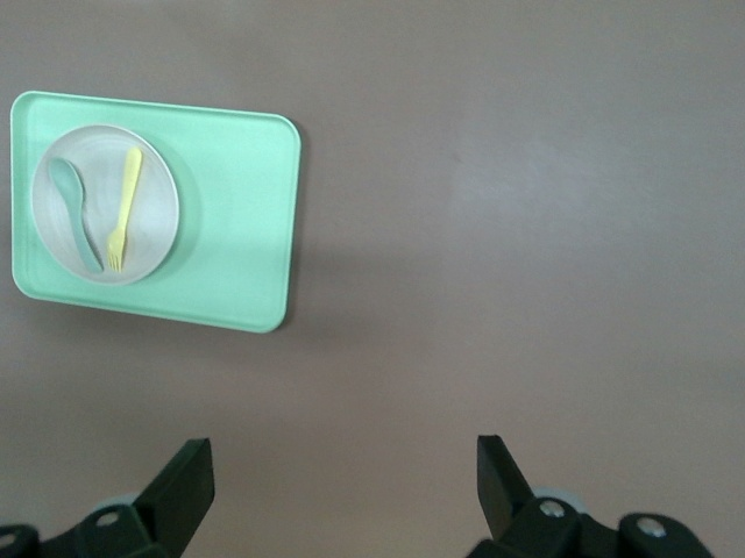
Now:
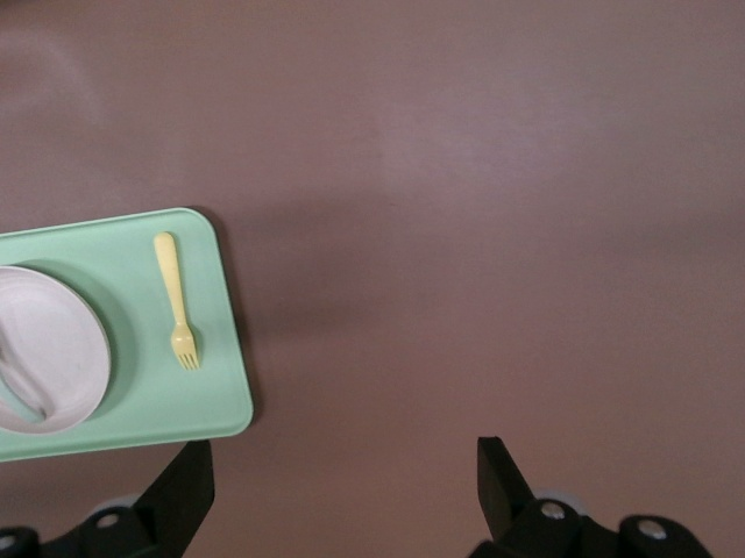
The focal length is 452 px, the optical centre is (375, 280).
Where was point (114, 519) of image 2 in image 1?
on the gripper
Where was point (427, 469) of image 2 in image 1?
[422, 417]
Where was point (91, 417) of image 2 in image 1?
[142, 282]
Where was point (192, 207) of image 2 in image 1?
[289, 118]
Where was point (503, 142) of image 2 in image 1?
[574, 135]
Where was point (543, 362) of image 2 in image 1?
[555, 345]
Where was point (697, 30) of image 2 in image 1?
out of view
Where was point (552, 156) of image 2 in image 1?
[614, 159]
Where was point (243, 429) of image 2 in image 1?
[269, 330]
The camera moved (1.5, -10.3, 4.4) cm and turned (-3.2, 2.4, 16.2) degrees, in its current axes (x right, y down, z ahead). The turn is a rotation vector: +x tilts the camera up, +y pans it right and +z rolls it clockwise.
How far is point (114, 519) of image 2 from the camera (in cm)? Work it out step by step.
In image 1: it moves with the camera, so can't triangulate
Depth ≈ 10.3 cm
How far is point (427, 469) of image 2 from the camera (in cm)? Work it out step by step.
In image 1: (422, 417)
Lens distortion: small
Corrected for the turn = (422, 417) rotated by (3.2, -2.4, -16.2) degrees = (435, 374)
Parallax in y = 374 - 469 = -95 px
Pixels from centre = 374 - 280 = 94 px
Depth = (focal length * move down - pixels from centre * move ahead) / parallax = (452 * (-10.3) - 94 * 4.4) / (-95) = (-4655.6 - 413.6) / (-95) = -5069.2 / (-95) = 53.4 cm
